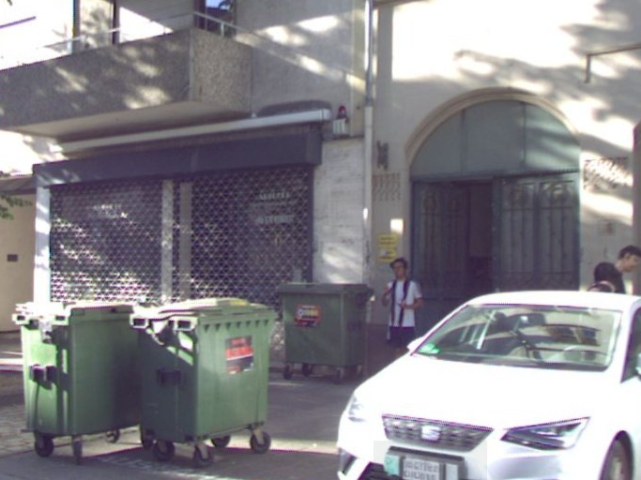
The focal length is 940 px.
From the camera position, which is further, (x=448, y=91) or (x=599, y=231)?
(x=448, y=91)

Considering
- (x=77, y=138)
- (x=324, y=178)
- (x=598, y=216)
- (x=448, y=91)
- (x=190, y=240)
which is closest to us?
(x=598, y=216)

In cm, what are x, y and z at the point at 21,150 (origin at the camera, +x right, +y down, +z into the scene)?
(-589, -173, 1785)

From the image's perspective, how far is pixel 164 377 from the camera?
24.5 ft

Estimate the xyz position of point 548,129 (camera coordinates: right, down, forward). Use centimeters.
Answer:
(286, -137, 1265)

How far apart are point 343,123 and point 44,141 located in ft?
20.5

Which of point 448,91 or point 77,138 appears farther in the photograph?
point 77,138

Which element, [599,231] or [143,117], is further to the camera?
[143,117]

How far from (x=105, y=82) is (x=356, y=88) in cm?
396

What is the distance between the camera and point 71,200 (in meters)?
16.9

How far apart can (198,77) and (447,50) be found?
139 inches

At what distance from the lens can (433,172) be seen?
44.4 feet

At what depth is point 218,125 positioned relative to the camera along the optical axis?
1519 cm

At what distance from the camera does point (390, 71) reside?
1356 cm

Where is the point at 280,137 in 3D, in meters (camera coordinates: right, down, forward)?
(-0.65, -1.54, 14.53)

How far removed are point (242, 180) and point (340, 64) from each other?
229 centimetres

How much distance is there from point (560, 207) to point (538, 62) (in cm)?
181

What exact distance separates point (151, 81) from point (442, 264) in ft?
16.6

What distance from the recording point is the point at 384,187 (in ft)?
44.4

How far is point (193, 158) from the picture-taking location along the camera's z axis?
14.8m

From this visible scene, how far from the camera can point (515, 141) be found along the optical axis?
12.8 m

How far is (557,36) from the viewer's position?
12.4 meters

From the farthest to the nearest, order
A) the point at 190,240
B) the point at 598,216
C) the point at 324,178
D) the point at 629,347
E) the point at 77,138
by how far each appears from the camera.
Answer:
the point at 77,138, the point at 190,240, the point at 324,178, the point at 598,216, the point at 629,347
